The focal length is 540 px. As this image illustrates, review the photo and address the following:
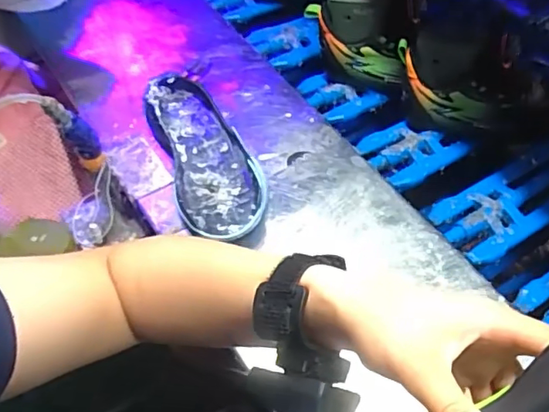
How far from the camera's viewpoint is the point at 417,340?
24.4 centimetres

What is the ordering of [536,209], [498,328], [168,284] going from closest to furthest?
[498,328]
[168,284]
[536,209]

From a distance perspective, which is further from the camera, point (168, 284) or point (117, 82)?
point (117, 82)

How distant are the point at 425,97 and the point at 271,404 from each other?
483 millimetres

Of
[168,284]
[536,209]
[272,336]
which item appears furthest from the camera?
[536,209]

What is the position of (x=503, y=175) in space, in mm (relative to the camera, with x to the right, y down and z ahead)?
(291, -40, 651)

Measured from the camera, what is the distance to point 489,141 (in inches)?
26.91

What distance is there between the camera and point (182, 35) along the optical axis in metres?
0.823

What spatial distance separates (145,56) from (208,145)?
0.226 meters

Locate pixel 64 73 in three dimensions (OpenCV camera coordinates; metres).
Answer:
(-0.266, -0.169, 0.797)

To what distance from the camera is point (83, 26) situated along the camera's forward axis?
864 millimetres

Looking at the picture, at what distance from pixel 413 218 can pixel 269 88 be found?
27.9 cm

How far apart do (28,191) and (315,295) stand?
73.4cm

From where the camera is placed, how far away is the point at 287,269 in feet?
1.010

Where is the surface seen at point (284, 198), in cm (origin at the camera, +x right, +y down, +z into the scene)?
(1.5, -0.7, 62.1)

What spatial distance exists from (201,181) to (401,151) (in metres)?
0.253

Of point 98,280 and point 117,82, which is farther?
point 117,82

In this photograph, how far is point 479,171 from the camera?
711 mm

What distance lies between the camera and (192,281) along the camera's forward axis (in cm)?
34.3

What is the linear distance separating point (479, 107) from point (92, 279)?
1.640ft

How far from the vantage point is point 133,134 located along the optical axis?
2.313 ft

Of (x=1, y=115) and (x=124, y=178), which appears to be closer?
(x=124, y=178)

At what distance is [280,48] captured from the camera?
34.39 inches
